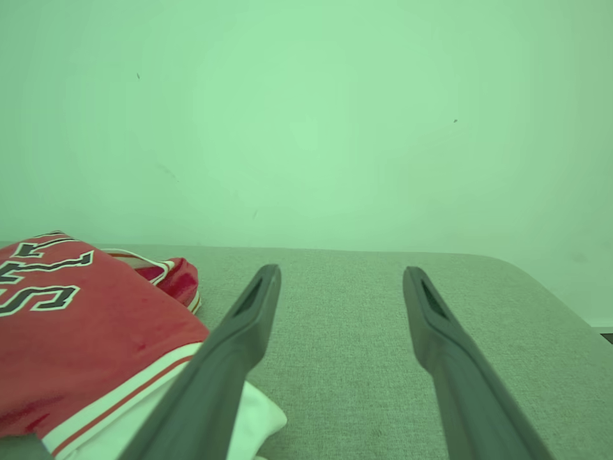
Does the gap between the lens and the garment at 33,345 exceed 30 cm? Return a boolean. false
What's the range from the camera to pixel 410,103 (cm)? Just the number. 58.1
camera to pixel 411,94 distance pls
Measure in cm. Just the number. 57.7
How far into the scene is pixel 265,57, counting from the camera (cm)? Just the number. 58.0
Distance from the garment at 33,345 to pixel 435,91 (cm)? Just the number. 63.6
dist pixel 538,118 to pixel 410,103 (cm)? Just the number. 25.3
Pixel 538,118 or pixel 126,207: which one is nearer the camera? pixel 538,118
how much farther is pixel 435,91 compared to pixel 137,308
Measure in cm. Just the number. 34.4
